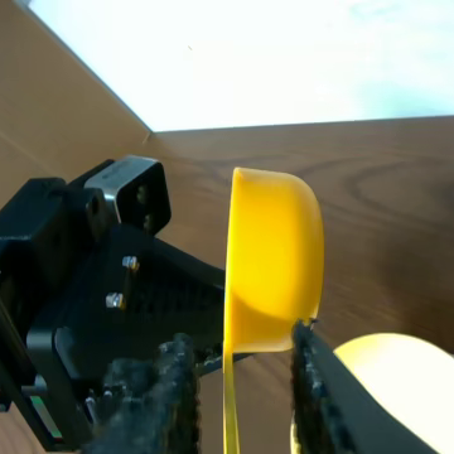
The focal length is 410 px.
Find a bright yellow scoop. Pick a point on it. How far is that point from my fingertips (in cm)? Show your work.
Where the fingertips would meet: pixel (228, 375), depth ~ 9.5 cm
Bright yellow scoop: pixel (274, 269), depth ~ 12.2 cm
Forward = object depth - fingertip depth = 12.2 - 9.5 = 2.7 cm
Right of the fingertips ~ 1.4 cm
Down from the fingertips ~ -2.2 cm
Total distance = sqrt(forward**2 + right**2 + down**2) = sqrt(2.7**2 + 1.4**2 + (-2.2)**2) = 3.8 cm
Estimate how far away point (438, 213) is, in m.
0.39
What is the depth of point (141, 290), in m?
0.15
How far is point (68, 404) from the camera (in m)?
0.14
